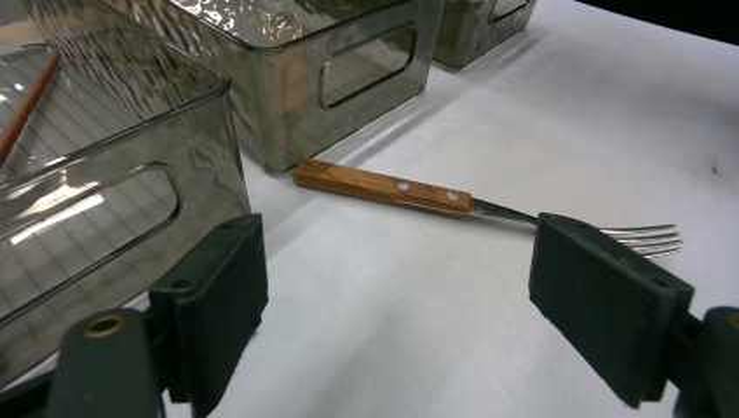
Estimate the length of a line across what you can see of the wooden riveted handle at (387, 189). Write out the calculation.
Physical size ≈ 9.7 cm
Endpoints: (295, 170), (469, 206)
Size in the image = √((469 - 295)² + (206 - 170)²) = 178 px
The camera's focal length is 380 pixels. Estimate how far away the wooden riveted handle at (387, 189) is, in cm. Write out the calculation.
Depth = focal length · physical size / size in the image = 380 · 9.7 / 178 = 20.7 cm
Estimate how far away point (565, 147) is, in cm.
26.5
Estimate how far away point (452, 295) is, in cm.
17.8
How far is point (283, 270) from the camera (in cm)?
17.8
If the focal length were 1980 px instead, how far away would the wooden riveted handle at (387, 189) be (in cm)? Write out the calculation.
Depth = focal length · physical size / size in the image = 1980 · 9.7 / 178 = 107.9 cm
